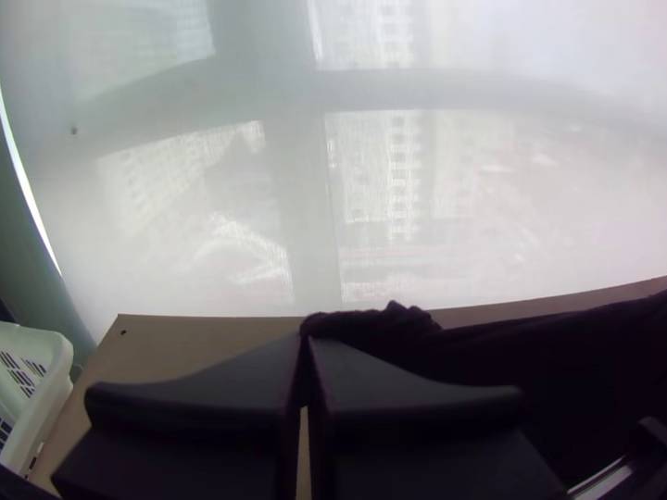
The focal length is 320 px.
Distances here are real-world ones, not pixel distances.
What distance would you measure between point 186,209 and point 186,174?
0.190 ft

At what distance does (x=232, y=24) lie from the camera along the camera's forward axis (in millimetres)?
312

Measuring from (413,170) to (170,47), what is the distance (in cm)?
37.3

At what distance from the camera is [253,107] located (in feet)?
1.231

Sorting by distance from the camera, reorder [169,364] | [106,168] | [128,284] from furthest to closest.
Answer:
[128,284] > [106,168] > [169,364]

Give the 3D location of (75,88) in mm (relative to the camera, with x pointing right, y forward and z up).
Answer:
(-391, 326, 258)

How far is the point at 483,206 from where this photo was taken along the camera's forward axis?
45.1 cm

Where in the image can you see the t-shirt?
[382,326]

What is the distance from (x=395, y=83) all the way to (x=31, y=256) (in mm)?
823

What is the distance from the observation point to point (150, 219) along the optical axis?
1.484 feet

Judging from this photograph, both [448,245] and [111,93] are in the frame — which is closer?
[111,93]

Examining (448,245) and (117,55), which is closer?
(117,55)

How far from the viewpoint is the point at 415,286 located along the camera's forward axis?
1.730 feet

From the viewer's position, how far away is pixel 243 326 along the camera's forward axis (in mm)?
260

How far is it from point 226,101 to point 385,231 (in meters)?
0.293

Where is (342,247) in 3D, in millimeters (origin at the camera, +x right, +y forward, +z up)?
(14, 488, 4)

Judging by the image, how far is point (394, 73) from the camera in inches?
14.06

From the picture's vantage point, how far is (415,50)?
1.112 ft
